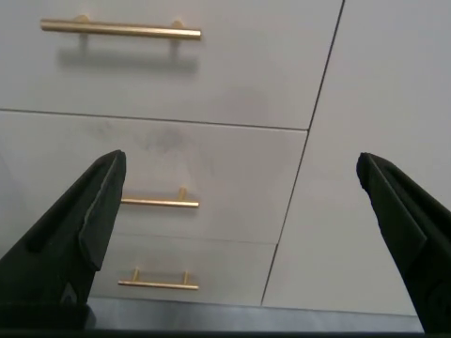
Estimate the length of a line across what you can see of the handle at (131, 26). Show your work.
Actual size: about 13.9 cm
Edges: (40, 21), (200, 31)
Apparent size = sqrt((200 - 40)^2 + (31 - 21)^2) = 160 px
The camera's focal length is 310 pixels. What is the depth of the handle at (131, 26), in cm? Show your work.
Depth = focal length * actual size / apparent size = 310 * 13.9 / 160 = 26.9 cm
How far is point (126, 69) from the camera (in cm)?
31.3
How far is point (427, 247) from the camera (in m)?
0.086
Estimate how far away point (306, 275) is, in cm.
60.4
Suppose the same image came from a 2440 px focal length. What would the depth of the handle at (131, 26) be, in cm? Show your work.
Depth = focal length * actual size / apparent size = 2440 * 13.9 / 160 = 212.0 cm
